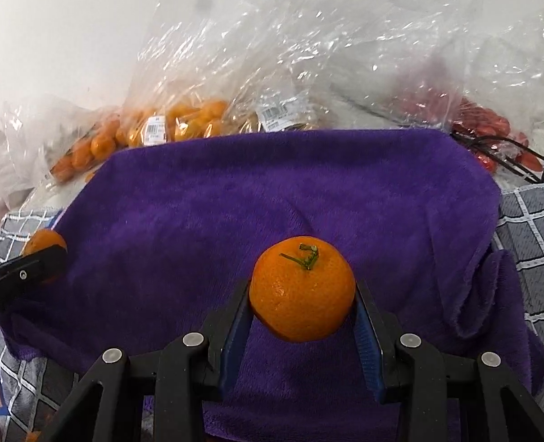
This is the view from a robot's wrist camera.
Which sits further from the lens, the surface at (x=535, y=158) or the surface at (x=422, y=5)? Use a full sentence.

From the camera's viewpoint, the farther of the surface at (x=422, y=5) and the surface at (x=535, y=158) is the surface at (x=535, y=158).

Camera-to-surface at (x=532, y=284) range (m)? Roughly is fine. Use a full sentence.

From the viewpoint of this photo, the surface at (x=532, y=284) is 0.11 m away.

Now find how far the surface at (x=535, y=158) is from the surface at (x=510, y=161). (Unit: m) Roughly is fine. Use a full sentence.

The surface at (x=510, y=161) and the surface at (x=535, y=158) are 0.05 m apart.

From this vantage point, how far off is the surface at (x=510, y=161) (m)? Roughly is fine. Use a full sentence.

In camera coordinates, the surface at (x=510, y=161) has a depth of 0.18 m.

